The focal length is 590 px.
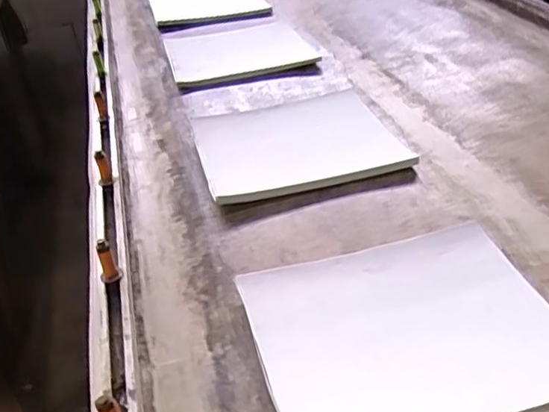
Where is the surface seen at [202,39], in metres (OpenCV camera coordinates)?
(-0.147, -0.341, 1.212)

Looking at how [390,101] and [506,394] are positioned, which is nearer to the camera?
[506,394]

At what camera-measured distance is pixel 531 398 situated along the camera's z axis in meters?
0.448

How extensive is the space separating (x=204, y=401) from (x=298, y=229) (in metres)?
0.243

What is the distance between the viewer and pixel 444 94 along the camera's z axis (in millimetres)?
971

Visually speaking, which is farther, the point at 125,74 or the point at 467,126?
the point at 125,74

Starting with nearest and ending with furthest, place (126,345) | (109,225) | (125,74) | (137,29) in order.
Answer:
(126,345) < (109,225) < (125,74) < (137,29)

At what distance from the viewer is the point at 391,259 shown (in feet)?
1.974

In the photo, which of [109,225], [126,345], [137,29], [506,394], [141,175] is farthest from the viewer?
[137,29]

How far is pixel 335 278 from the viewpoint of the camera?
583 mm

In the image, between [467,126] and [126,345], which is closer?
[126,345]

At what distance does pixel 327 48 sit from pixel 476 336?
79.5 cm

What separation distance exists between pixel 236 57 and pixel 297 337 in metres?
0.746

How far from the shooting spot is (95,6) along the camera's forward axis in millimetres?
1399

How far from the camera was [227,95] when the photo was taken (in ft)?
3.387

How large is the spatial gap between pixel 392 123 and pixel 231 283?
0.411m

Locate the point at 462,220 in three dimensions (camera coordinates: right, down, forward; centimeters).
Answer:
(21.8, 1.7, 67.2)

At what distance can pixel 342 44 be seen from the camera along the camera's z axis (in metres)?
1.202

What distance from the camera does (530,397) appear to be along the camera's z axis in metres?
0.449

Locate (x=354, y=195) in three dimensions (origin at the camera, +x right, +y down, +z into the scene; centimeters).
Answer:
(10.1, -1.3, 73.5)

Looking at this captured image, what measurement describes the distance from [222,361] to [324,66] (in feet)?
2.333

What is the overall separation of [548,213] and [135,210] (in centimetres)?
50.3

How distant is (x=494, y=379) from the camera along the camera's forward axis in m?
0.466
